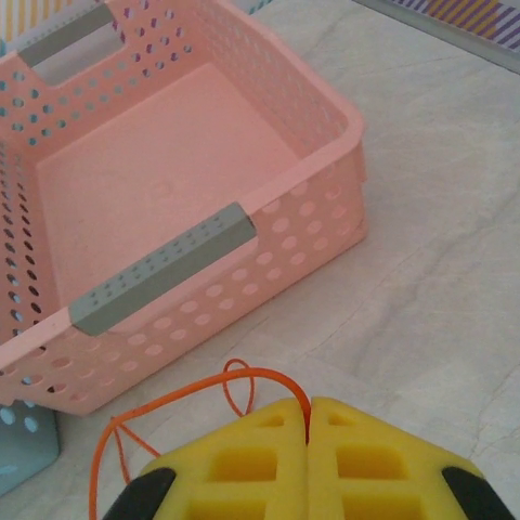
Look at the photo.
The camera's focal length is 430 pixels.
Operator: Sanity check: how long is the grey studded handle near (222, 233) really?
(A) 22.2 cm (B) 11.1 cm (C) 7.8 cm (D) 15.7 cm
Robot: C
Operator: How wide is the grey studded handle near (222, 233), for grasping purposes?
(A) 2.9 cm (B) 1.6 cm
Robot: B
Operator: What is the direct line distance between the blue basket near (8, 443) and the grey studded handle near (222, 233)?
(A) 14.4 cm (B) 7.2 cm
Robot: A
